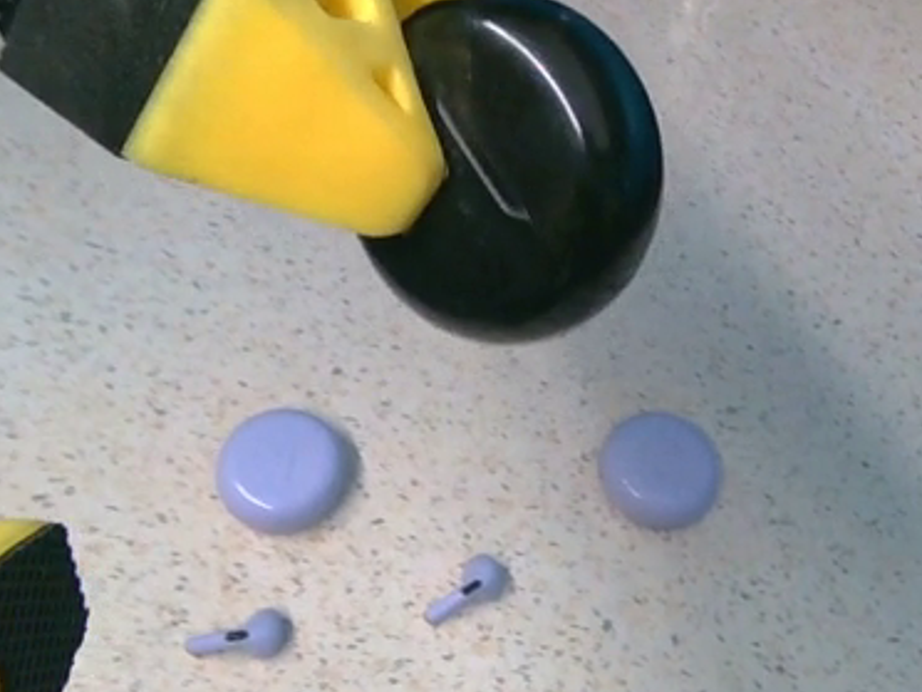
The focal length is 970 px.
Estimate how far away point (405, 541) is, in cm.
37.8
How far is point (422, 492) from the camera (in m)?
0.39
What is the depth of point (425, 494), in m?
0.39
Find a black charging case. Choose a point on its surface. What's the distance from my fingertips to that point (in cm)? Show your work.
Where the fingertips would meet: pixel (548, 569), depth ≈ 9.3 cm
Black charging case: pixel (529, 187), depth ≈ 12.5 cm
Forward = object depth - fingertip depth = 12.5 - 9.3 = 3.2 cm
Right of the fingertips ≈ -0.2 cm
Down from the fingertips ≈ -3.7 cm
Straight-line distance = sqrt(forward^2 + right^2 + down^2) = sqrt(3.2^2 + (-0.2)^2 + (-3.7)^2) = 4.9 cm
